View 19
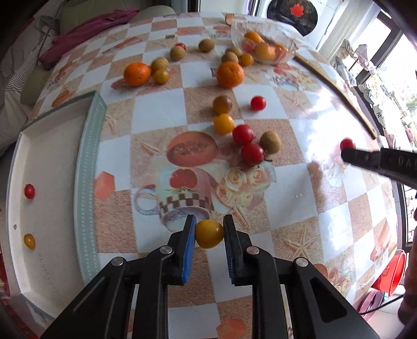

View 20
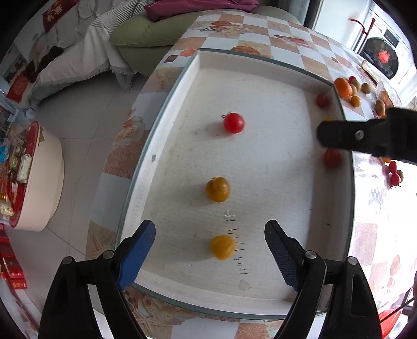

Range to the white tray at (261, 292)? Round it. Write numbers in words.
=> twelve centimetres
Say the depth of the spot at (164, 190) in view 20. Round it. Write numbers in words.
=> fifteen centimetres
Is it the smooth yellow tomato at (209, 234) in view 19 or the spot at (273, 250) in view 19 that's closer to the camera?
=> the smooth yellow tomato at (209, 234) in view 19
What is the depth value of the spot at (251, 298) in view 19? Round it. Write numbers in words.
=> twelve centimetres
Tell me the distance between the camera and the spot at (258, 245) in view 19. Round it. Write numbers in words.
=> fourteen centimetres
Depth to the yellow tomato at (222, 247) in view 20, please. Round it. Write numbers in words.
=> twelve centimetres
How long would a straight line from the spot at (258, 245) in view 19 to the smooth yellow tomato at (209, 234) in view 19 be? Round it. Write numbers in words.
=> six centimetres
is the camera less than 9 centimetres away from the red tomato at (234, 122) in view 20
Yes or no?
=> no
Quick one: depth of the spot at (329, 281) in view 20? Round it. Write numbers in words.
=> five centimetres
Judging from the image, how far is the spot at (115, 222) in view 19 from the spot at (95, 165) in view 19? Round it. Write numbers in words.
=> seven centimetres
